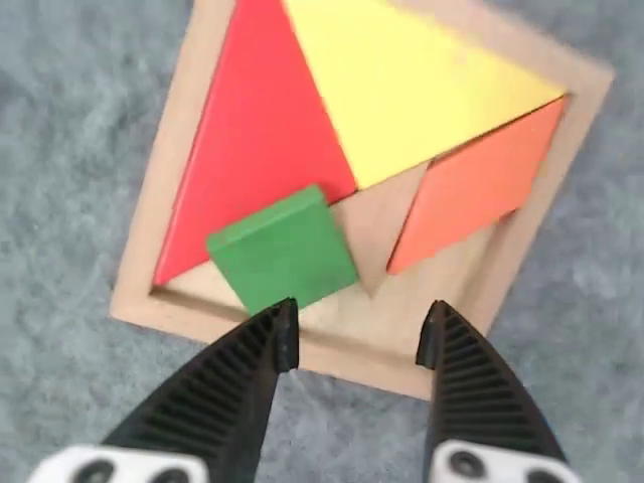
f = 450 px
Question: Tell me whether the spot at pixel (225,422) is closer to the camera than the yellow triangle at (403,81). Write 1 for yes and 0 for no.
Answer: 1

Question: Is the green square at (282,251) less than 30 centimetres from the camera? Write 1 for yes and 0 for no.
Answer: 1

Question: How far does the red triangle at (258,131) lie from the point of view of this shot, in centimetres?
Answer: 12.8 centimetres or so.

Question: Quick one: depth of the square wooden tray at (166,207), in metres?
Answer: Approximately 0.134 metres.

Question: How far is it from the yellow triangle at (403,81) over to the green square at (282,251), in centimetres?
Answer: approx 6.0 centimetres

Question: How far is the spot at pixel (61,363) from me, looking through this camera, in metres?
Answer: The spot at pixel (61,363) sits about 0.148 metres away.

